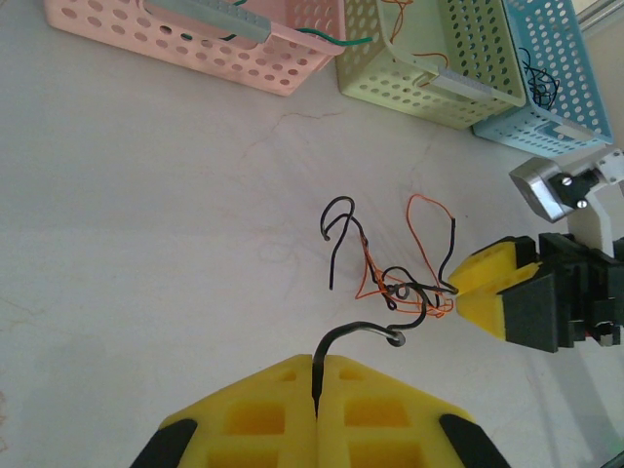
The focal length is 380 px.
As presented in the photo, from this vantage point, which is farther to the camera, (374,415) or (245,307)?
(245,307)

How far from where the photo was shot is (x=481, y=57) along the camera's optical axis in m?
0.481

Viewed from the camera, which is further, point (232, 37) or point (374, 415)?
point (232, 37)

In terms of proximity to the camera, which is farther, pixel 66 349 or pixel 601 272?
pixel 601 272

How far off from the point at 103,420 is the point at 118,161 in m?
0.168

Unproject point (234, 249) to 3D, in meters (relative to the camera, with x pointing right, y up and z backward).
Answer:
(-0.060, -0.012, -0.294)

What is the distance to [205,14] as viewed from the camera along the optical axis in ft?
0.795

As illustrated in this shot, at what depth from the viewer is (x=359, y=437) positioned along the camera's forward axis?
6.0 centimetres

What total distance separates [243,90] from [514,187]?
388 millimetres

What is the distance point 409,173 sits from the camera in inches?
16.49

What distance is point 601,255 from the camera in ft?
0.843

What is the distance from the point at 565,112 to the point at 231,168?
54.6 centimetres

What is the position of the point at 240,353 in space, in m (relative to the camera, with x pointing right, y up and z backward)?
(-0.052, -0.086, -0.275)

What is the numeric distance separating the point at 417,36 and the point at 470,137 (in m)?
0.149

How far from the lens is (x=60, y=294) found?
0.755ft

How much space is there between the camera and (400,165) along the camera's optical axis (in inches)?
16.33

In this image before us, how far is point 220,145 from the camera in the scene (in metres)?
0.312
